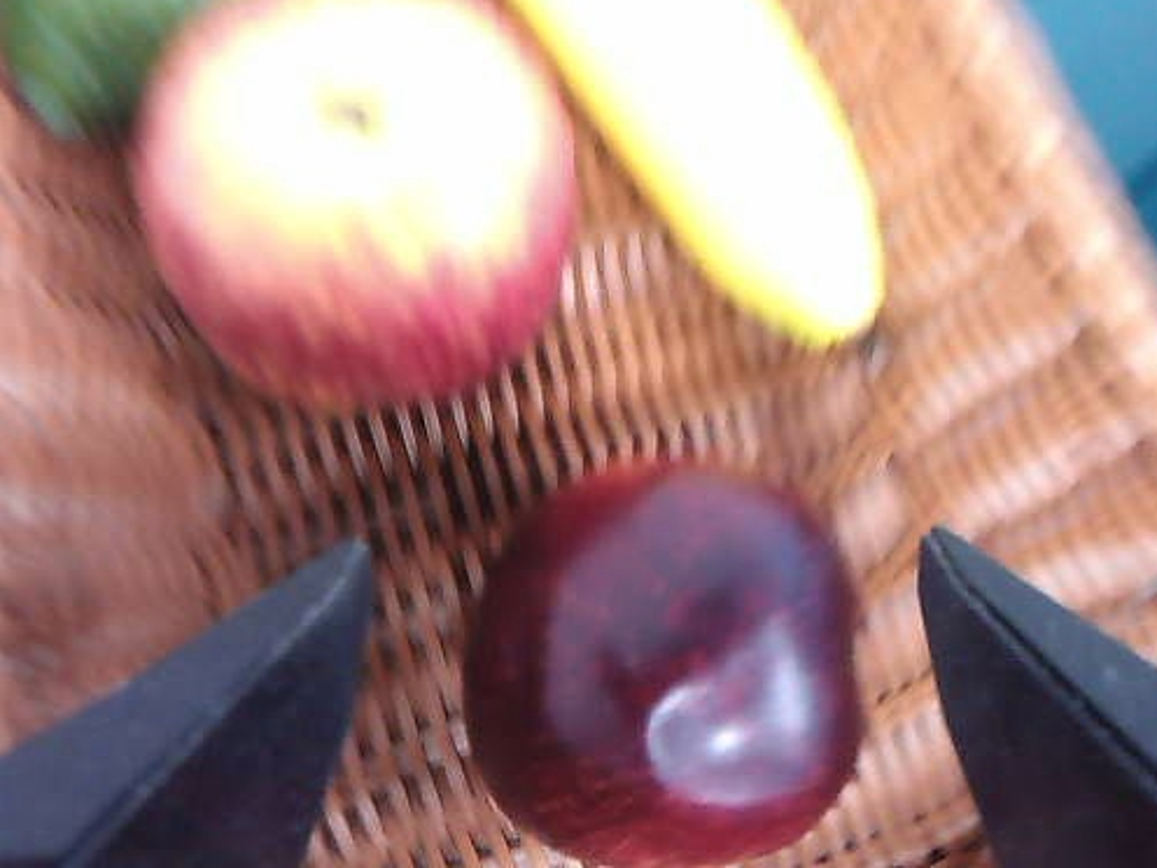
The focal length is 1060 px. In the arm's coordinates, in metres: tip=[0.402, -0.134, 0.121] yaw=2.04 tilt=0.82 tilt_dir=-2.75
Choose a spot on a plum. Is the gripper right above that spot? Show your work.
Plum: at (661, 661)
Where the gripper would land: (644, 600)
Error right in the picture ≈ 0.002 m
Error up in the picture ≈ -0.008 m
Picture right, in the arm's axes = (cos(yaw), sin(yaw)) = (cos(2.04), sin(2.04)) = (-0.452, 0.892)
Picture up, in the arm's axes = (-sin(yaw), cos(yaw)) = (-0.892, -0.452)
Move = error right * picture right + error up * picture up = 0.002 * (-0.452, 0.892) + (-0.008) * (-0.892, -0.452) = (0.006, 0.005) m
Target = tip + move = (0.402, -0.134) + (0.006, 0.005) = (0.408, -0.129) m
Length of the move = sqrt(0.006^2 + 0.005^2) = 0.008 m
Lined up (within 0.02 m)? 0.008 < 0.02, so yes
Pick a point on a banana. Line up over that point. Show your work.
Banana: at (621, 5)
Where the gripper would land: (644, 600)
Error right in the picture ≈ -0.004 m
Error up in the picture ≈ 0.107 m
Picture right, in the arm's axes = (cos(yaw), sin(yaw)) = (cos(2.04), sin(2.04)) = (-0.452, 0.892)
Picture up, in the arm's axes = (-sin(yaw), cos(yaw)) = (-0.892, -0.452)
Move = error right * picture right + error up * picture up = -0.004 * (-0.452, 0.892) + 0.107 * (-0.892, -0.452) = (-0.094, -0.052) m
Target = tip + move = (0.402, -0.134) + (-0.094, -0.052) = (0.308, -0.186) m
Length of the move = sqrt((-0.094)^2 + (-0.052)^2) = 0.107 m
Lined up before moving (within 0.02 m)? 0.107 >= 0.02, so no
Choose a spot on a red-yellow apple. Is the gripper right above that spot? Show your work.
Red-yellow apple: at (358, 180)
Where the gripper would land: (644, 600)
Error right in the picture ≈ -0.043 m
Error up in the picture ≈ 0.057 m
Picture right, in the arm's axes = (cos(yaw), sin(yaw)) = (cos(2.04), sin(2.04)) = (-0.452, 0.892)
Picture up, in the arm's axes = (-sin(yaw), cos(yaw)) = (-0.892, -0.452)
Move = error right * picture right + error up * picture up = -0.043 * (-0.452, 0.892) + 0.057 * (-0.892, -0.452) = (-0.031, -0.064) m
Target = tip + move = (0.402, -0.134) + (-0.031, -0.064) = (0.371, -0.198) m
Length of the move = sqrt((-0.031)^2 + (-0.064)^2) = 0.071 m
Lined up (within 0.02 m)? 0.071 >= 0.02, so no
